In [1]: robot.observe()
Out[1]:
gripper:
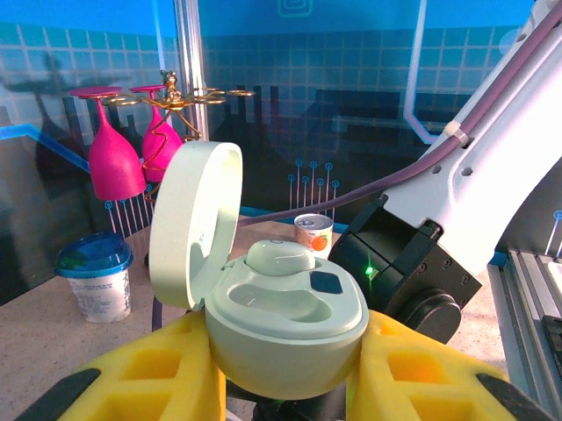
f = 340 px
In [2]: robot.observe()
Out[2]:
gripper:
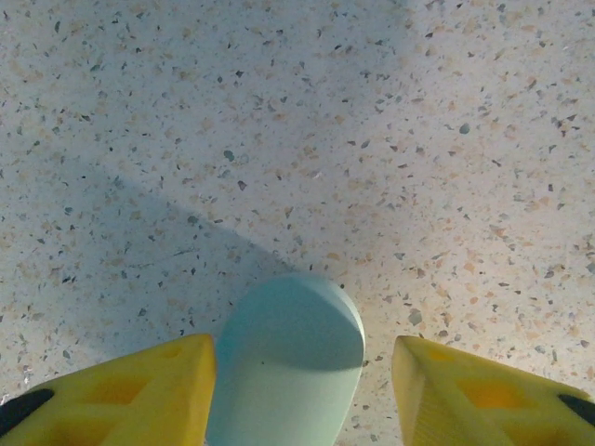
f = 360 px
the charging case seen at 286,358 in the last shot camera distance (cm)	10
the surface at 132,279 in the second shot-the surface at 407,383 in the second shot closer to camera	surface at 407,383 in the second shot
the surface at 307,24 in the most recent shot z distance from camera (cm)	13
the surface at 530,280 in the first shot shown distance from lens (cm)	58
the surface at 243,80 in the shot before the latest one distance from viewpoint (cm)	79
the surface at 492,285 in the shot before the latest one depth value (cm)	60
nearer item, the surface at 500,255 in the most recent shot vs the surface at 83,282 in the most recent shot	surface at 500,255 in the most recent shot
